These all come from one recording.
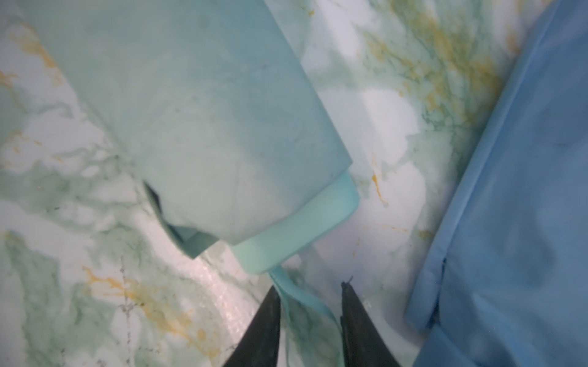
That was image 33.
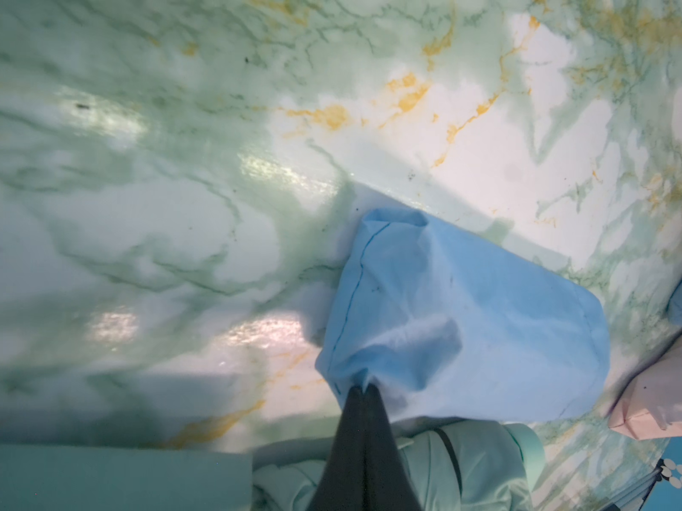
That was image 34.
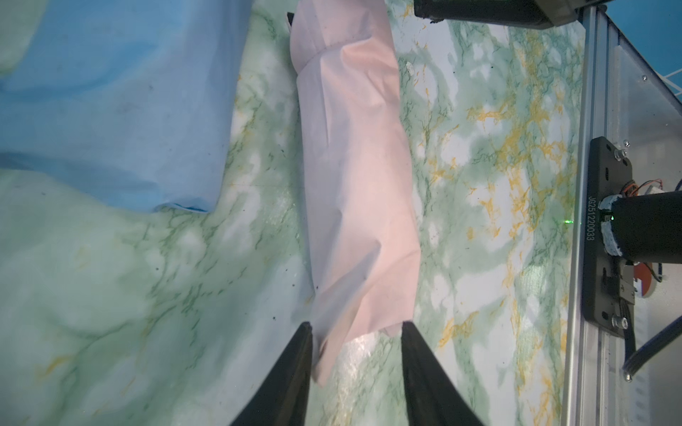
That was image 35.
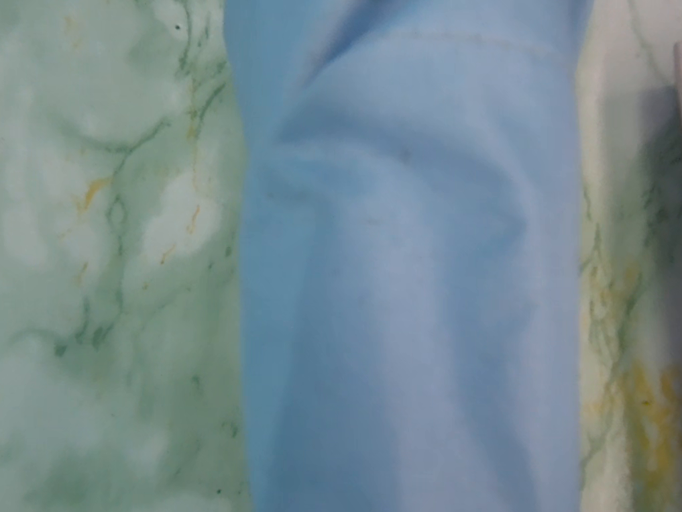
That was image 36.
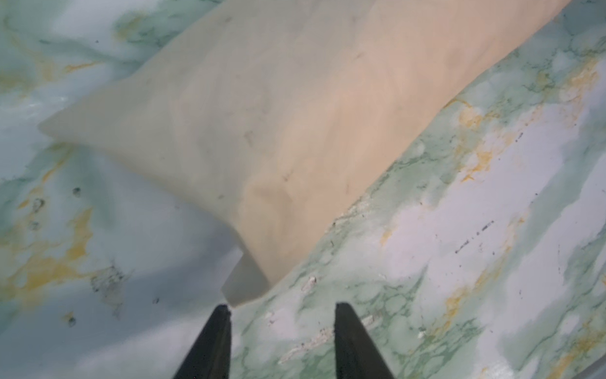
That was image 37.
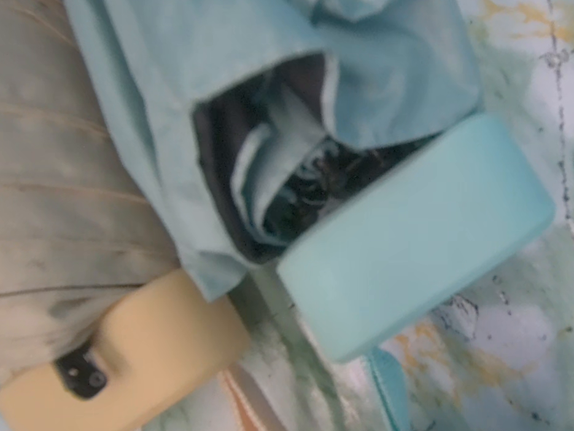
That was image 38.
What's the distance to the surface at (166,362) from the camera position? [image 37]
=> Approximately 12.4 cm.
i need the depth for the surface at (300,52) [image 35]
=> Close to 12.5 cm.
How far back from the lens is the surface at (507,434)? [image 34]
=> Roughly 17.6 cm.
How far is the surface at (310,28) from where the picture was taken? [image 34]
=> Roughly 8.4 cm from the viewpoint.
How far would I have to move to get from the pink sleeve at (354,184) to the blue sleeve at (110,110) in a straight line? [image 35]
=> Roughly 8.7 cm.
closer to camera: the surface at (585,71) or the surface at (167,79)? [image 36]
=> Closer: the surface at (585,71)
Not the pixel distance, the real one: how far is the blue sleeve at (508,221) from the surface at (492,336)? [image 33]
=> It comes to 3.9 cm.
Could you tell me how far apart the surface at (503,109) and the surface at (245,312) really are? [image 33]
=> 15.2 cm or so.
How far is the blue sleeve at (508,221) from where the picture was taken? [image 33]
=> The depth is 7.9 cm.
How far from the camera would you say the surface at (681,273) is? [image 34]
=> Around 28.8 cm.
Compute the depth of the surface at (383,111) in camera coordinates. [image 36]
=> I'd estimate 6.2 cm.
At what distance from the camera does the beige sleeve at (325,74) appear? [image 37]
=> Depth: 8.2 cm.
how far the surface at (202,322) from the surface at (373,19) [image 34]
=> Best guess: 11.1 cm.
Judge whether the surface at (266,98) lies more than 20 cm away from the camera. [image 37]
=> no
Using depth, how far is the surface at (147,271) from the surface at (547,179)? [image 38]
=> Approximately 9.6 cm.
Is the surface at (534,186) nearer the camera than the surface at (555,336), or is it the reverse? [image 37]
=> The surface at (534,186) is the nearer one.
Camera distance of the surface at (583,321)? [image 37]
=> Close to 23.8 cm.
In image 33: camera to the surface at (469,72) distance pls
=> Depth: 10.6 cm.
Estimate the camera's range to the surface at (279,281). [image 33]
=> The camera is 9.8 cm from the surface at (279,281).
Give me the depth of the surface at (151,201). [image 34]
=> Depth: 8.4 cm.
